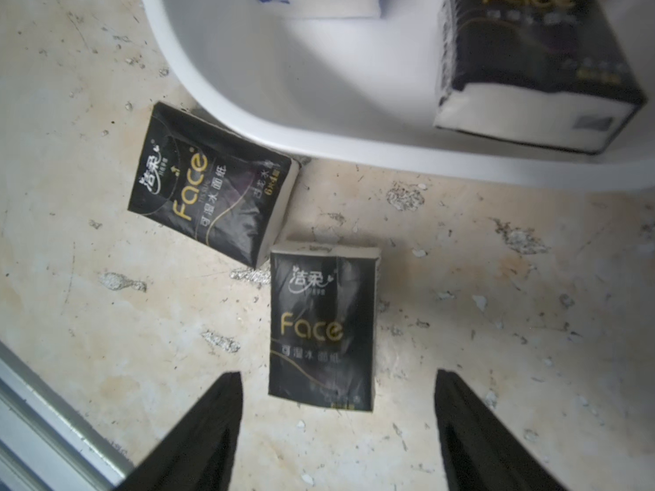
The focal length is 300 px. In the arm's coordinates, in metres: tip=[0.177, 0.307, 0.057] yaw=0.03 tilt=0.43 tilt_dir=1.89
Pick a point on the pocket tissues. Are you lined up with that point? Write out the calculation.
Pocket tissues: pixel (323, 328)
Where the gripper would land: (334, 354)
Offset right in the image: about -0.004 m
Offset up in the image: about 0.009 m
Image right, in the arm's axes = (cos(yaw), sin(yaw)) = (cos(0.03), sin(0.03)) = (1.000, 0.030)
Image up, in the arm's axes = (-sin(yaw), cos(yaw)) = (-0.030, 1.000)
Move = offset right * image right + offset up * image up = -0.004 * (1.000, 0.030) + 0.009 * (-0.030, 1.000) = (-0.004, 0.009) m
New position = tip + move = (0.177, 0.307) + (-0.004, 0.009) = (0.173, 0.316) m
Distance to move = sqrt((-0.004)^2 + 0.009^2) = 0.010 m
Lined up (within 0.02 m)? 0.010 < 0.02, so yes
